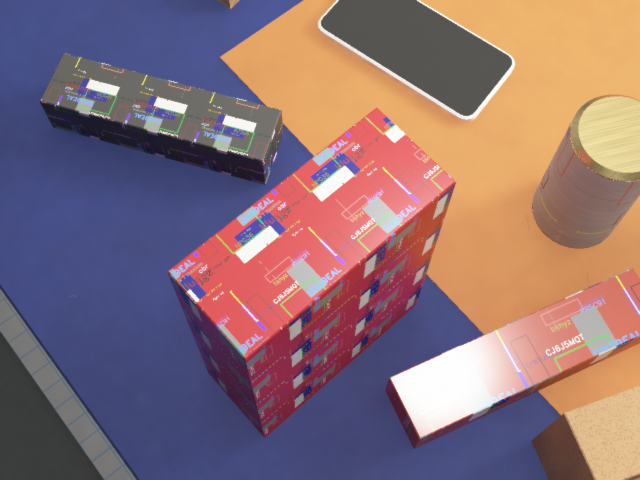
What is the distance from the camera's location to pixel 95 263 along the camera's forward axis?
687 millimetres

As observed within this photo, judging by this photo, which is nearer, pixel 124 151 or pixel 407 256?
pixel 407 256

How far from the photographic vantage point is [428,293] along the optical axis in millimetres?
679

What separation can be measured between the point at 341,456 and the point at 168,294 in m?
0.18

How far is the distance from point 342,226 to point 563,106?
0.34 m

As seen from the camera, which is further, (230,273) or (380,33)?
(380,33)

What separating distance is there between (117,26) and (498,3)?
331 mm

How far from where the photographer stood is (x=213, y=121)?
690 mm

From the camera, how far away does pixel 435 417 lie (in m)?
0.60

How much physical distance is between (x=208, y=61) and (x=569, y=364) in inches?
15.08

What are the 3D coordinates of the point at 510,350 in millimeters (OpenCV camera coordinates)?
(132, 76, 621)

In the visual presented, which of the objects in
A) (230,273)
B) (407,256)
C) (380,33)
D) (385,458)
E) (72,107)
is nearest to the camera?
(230,273)

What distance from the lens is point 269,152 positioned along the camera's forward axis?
0.69m

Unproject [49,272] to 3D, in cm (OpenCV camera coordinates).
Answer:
(-20.6, 2.5, 68.3)

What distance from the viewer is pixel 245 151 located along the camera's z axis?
26.76 inches

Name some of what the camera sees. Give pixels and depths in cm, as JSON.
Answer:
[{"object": "box", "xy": [163, 118], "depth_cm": 69.0}]

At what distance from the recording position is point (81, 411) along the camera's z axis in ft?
4.17

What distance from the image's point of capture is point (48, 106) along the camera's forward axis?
699 mm
